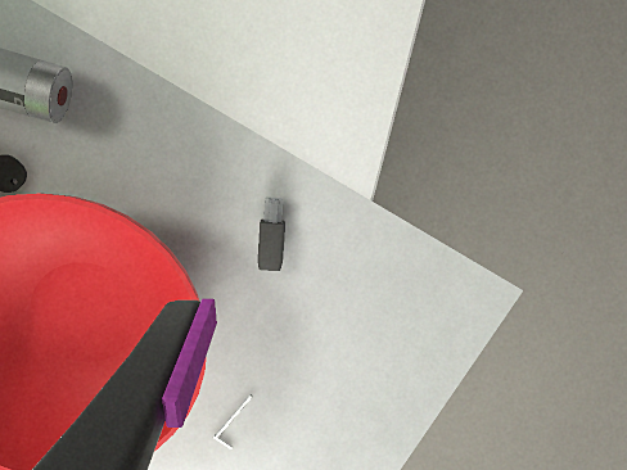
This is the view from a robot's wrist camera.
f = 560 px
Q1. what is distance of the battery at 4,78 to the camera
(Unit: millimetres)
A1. 308 mm

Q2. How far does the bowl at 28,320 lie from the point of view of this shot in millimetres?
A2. 367 mm

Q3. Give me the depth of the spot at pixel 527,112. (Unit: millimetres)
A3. 1061 mm

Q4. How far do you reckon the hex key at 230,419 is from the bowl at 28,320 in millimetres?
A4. 151 mm

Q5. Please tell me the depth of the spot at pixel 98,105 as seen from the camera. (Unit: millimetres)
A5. 346 mm

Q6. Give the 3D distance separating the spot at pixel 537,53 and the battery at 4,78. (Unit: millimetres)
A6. 970 mm

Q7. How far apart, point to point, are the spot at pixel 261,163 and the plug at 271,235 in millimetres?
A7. 47 mm

